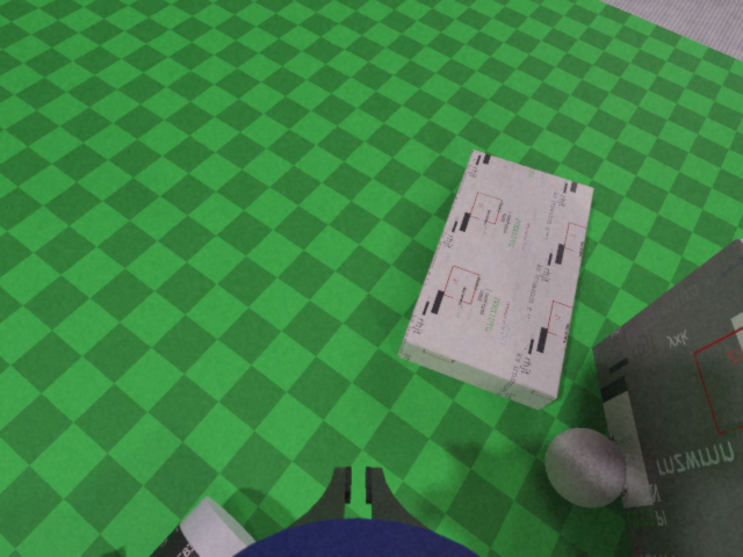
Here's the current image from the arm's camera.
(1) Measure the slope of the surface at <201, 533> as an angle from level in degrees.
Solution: 22 degrees
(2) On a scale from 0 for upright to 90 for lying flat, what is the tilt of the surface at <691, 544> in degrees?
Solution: 0 degrees
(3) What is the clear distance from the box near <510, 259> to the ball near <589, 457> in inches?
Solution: 0.7 inches
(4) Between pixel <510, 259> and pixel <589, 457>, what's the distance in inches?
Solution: 4.9 inches
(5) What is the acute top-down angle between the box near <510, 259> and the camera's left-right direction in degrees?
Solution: 69 degrees
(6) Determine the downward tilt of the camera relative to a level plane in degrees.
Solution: 60 degrees
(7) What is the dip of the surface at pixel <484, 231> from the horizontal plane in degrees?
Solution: 0 degrees
